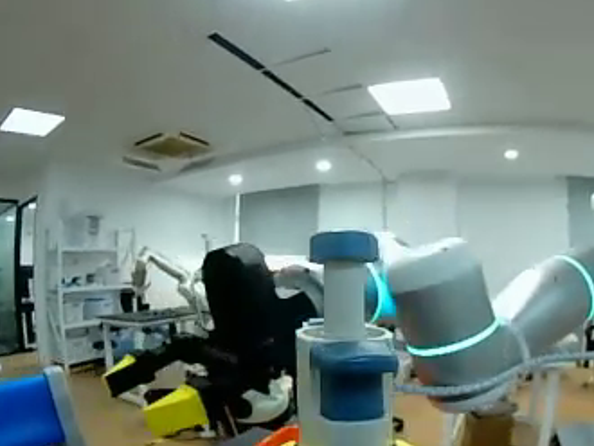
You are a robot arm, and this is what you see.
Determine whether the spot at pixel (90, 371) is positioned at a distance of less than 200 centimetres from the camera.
No
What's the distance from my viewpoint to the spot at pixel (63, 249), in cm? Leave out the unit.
394
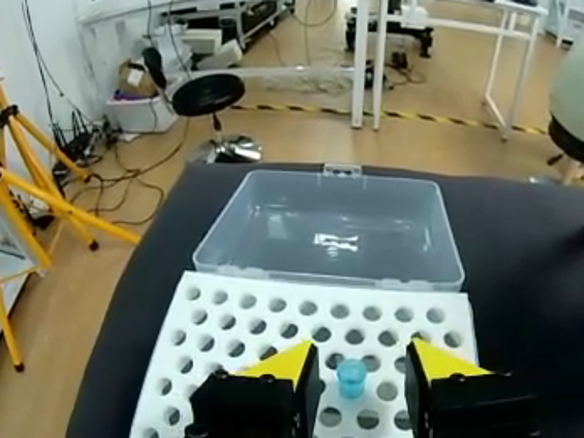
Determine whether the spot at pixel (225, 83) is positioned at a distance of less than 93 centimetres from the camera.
No
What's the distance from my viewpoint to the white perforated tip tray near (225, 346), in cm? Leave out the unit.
13
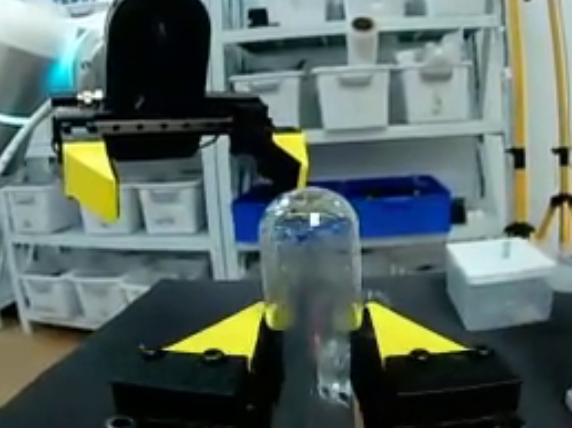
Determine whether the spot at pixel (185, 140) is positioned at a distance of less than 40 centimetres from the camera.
Yes
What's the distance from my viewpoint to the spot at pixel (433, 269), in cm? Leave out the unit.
212
